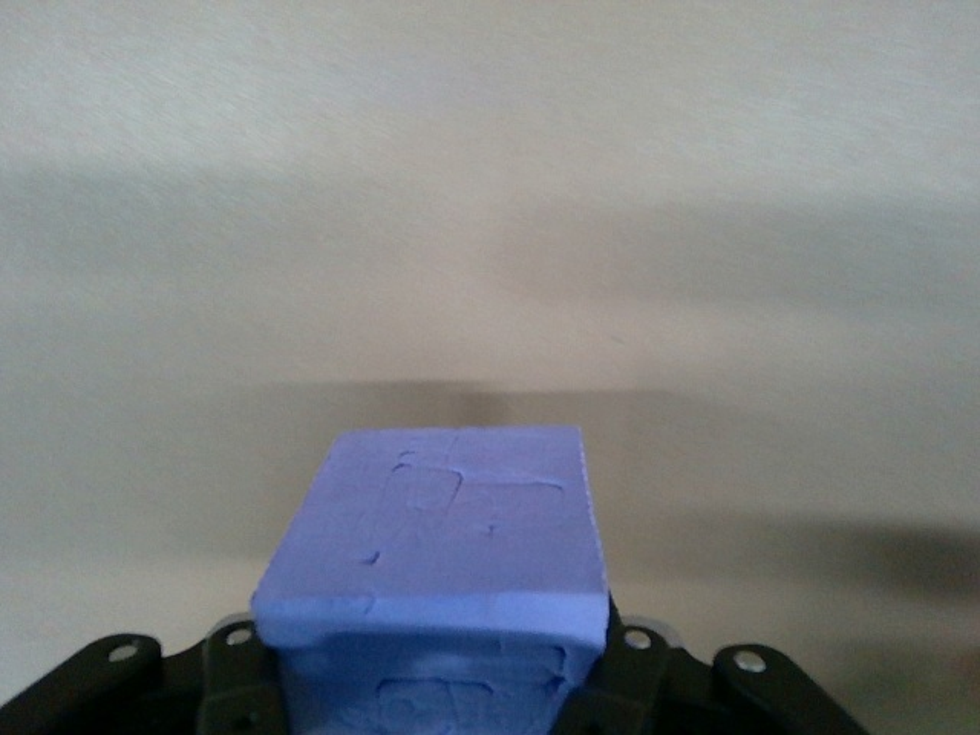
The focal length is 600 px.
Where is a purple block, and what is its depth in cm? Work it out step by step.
Location: (431, 597)
Opposite edges: (259, 585), (605, 578)
Size in pixels = sqrt((605 - 259)^2 + (585 - 578)^2) = 346 px
Real size ≈ 6.1 cm
Distance = focal length * real size / size in pixels = 600 * 6.1 / 346 = 10.6 cm
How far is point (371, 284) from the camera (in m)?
0.193
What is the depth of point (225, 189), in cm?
18.5
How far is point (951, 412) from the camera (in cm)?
19.8
